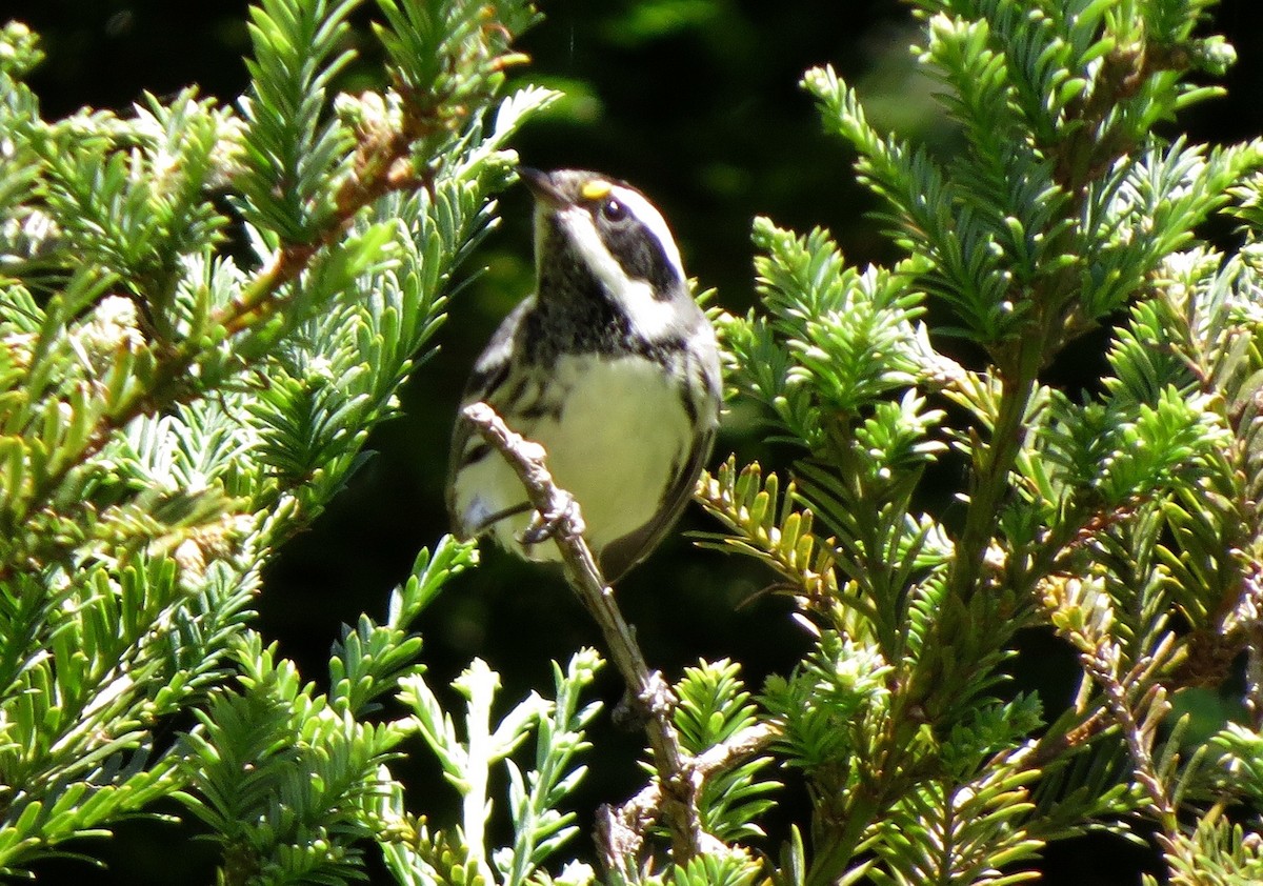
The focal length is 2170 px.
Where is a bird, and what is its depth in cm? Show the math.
Position in the image: (595, 379)
Edges: (557, 557), (618, 182)
Span in pixels = sqrt((618 - 557)^2 + (557 - 182)^2) = 380 px
Physical span ≈ 7.4 cm
Distance = focal length * physical span / span in pixels = 2170 * 7.4 / 380 = 42.3 cm
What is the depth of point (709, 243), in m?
0.517
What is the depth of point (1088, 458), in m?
0.271
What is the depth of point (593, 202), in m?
0.438
